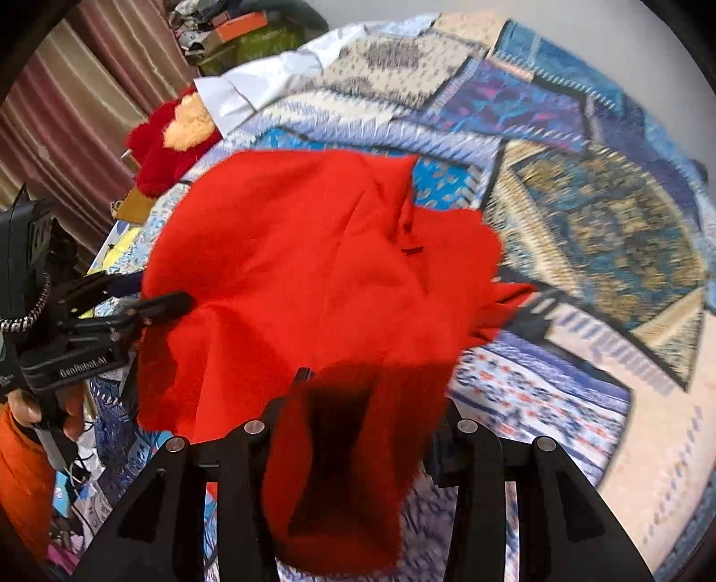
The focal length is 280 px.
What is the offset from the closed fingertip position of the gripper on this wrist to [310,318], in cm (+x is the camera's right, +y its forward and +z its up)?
(-2.7, 1.1, 2.8)

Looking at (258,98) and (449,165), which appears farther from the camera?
(258,98)

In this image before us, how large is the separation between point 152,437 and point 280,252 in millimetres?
174

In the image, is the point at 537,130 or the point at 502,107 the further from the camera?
the point at 502,107

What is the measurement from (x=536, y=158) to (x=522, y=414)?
0.198 meters

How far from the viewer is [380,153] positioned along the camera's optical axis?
22.5cm

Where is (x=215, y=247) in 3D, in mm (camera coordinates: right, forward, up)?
(-94, 157, 35)

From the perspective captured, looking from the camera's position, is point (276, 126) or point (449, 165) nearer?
point (449, 165)

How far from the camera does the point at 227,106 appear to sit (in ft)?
1.113

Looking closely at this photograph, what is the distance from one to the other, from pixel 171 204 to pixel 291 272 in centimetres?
21.1

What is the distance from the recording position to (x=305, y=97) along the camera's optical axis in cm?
30.4

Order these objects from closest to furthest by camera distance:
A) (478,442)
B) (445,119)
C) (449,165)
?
1. (478,442)
2. (449,165)
3. (445,119)

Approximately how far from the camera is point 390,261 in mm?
136

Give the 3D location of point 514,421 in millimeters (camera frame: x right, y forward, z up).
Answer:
(79, 116, -62)

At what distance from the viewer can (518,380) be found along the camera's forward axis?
125 mm

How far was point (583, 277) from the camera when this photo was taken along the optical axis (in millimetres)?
137

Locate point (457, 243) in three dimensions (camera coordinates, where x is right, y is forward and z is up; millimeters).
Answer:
(57, 154, 34)

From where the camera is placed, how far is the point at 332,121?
27.4 cm

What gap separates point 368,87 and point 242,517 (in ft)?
1.382

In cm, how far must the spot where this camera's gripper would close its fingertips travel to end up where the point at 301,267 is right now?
6.9

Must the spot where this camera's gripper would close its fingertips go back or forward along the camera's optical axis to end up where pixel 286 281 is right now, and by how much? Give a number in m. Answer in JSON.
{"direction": "forward", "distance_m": 0.023}

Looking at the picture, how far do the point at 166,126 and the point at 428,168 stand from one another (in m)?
0.460

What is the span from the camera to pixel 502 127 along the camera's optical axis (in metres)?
0.215

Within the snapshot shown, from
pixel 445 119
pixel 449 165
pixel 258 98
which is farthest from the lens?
pixel 258 98

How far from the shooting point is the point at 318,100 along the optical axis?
0.297 meters

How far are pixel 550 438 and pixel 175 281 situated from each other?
0.213m

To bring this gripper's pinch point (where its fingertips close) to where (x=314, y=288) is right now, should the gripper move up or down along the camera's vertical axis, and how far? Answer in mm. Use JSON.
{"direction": "up", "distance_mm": 44}
